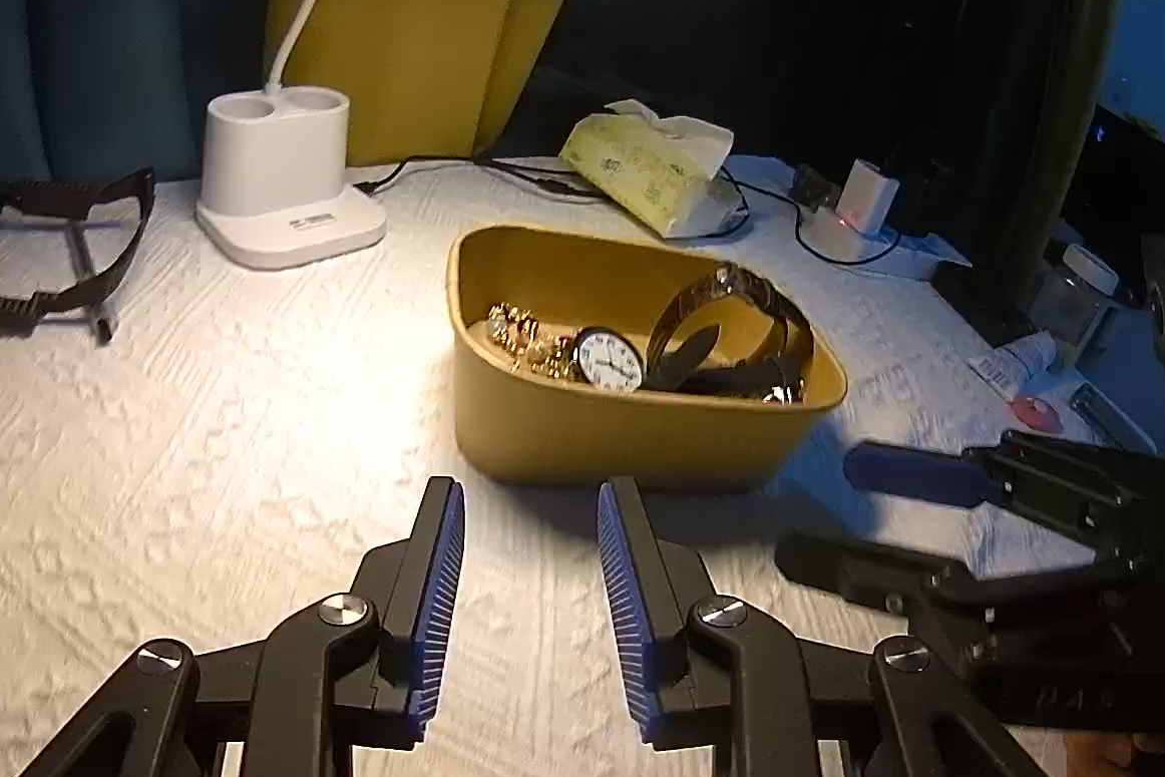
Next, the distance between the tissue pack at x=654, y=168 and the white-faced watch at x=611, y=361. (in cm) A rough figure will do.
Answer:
20 cm.
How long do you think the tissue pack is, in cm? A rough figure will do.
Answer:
15 cm.
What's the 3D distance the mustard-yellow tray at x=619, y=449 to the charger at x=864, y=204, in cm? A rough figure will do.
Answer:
41 cm.
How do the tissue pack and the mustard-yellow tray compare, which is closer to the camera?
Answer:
The mustard-yellow tray.
